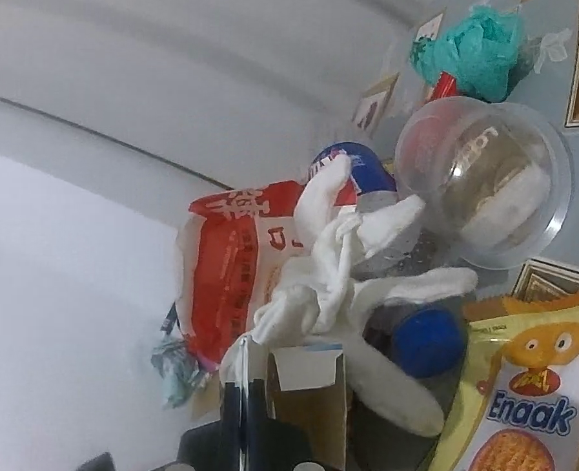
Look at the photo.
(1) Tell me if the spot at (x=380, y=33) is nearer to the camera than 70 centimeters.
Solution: no
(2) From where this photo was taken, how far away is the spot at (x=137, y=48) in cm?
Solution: 117.7 centimeters
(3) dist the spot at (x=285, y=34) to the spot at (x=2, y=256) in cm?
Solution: 145.1 centimeters
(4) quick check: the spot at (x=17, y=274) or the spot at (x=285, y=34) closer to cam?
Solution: the spot at (x=285, y=34)
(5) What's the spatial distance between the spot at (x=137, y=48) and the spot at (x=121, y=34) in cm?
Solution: 7.9 centimeters
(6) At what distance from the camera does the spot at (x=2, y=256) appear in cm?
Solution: 141.9 centimeters
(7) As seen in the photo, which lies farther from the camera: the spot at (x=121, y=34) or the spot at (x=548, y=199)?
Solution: the spot at (x=121, y=34)
